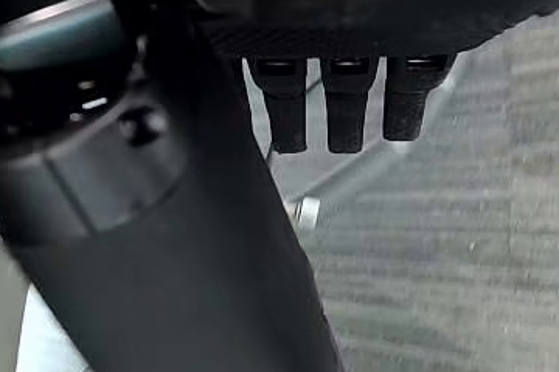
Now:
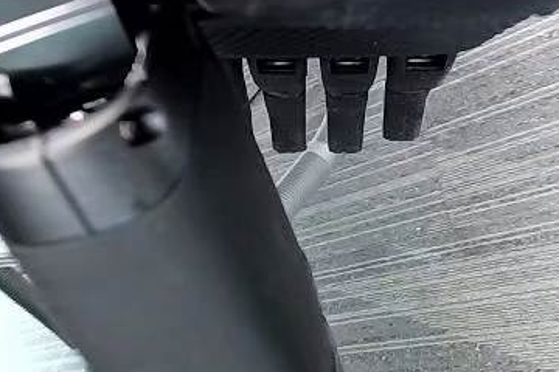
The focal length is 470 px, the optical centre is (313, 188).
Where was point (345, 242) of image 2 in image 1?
[390, 239]
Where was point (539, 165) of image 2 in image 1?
out of view
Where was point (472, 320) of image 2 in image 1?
[504, 351]
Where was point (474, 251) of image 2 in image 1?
[526, 284]
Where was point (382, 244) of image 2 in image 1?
[429, 251]
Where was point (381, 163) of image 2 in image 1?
[451, 170]
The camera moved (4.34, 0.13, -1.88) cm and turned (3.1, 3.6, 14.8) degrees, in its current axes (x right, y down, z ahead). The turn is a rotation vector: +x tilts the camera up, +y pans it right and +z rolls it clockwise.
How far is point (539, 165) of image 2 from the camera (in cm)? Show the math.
In image 1: out of view, so can't triangulate
Depth by eye ≈ 57.9 cm
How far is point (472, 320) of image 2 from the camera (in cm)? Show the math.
In image 1: (504, 351)
Lens distortion: small
Without the rotation = (504, 351) rotated by (-3.1, -3.6, -14.8) degrees = (511, 325)
Shift in x = 511 - 472 = 39 px
Pixels from centre = 511 - 313 = 198 px
Depth = (focal length × move right - pixels from centre × move ahead) / shift = (470 × 4.34 - 198 × (-1.88)) / 39 = (2039.8 - (-372.24)) / 39 = 2412.04 / 39 = 61.8 cm
